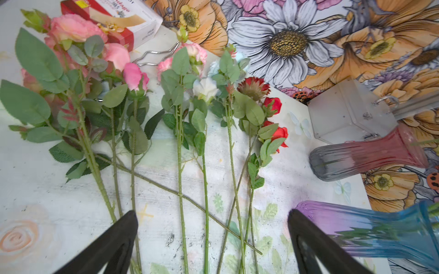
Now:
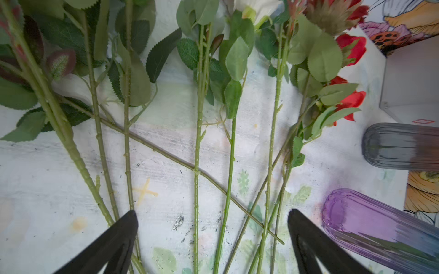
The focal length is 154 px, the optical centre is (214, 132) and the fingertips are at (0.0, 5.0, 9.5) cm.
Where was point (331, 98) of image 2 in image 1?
[266, 134]
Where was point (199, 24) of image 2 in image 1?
[174, 105]
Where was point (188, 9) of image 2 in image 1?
[167, 99]
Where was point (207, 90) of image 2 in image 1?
[183, 140]
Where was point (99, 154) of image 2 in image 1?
[114, 188]
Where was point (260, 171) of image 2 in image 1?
[230, 193]
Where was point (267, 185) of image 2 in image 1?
[236, 202]
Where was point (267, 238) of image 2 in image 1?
[247, 252]
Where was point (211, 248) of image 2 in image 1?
[199, 263]
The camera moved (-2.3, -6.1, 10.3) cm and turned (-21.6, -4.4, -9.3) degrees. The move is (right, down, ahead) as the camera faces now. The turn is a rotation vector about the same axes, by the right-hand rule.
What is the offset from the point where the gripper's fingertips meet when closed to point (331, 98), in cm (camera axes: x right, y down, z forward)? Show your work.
Match in image 1: (266, 134)
Lens distortion: small
With the camera's turn undone = (266, 134) rotated by (21.6, 4.4, 9.3) degrees = (287, 83)
Shift in x = 287 - 331 = -44 px
Pixels from centre = 287 - 214 = 73 px
Depth = (focal length * move right - pixels from centre * move ahead) / shift = (154 * (-2.3) - 73 * 10.3) / (-44) = (-354.2 - 751.9) / (-44) = -1106.1 / (-44) = 25.1 cm
Right of the camera ≈ 19.1 cm
Down from the camera ≈ -5.2 cm
Offset = (right, down, depth) - fingertips = (19.1, -5.2, 25.1) - (0.0, 5.0, 9.5) = (19.1, -10.2, 15.6) cm
Would closing now pinch that exact spot? no
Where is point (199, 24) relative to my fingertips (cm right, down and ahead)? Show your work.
Match in image 1: (174, 105)
Lens distortion: small
With the camera's turn undone = (174, 105) rotated by (21.6, 4.4, 9.3) degrees = (192, 32)
Shift in y = 32 - 24 = 8 px, too small to triangulate
Depth ≈ 18.6 cm
Right of the camera ≈ -1.8 cm
Down from the camera ≈ -12.3 cm
Offset = (right, down, depth) - fingertips = (-1.8, -12.3, 18.6) - (0.0, 5.0, 9.5) = (-1.8, -17.3, 9.1) cm
Would closing now pinch that exact spot? no
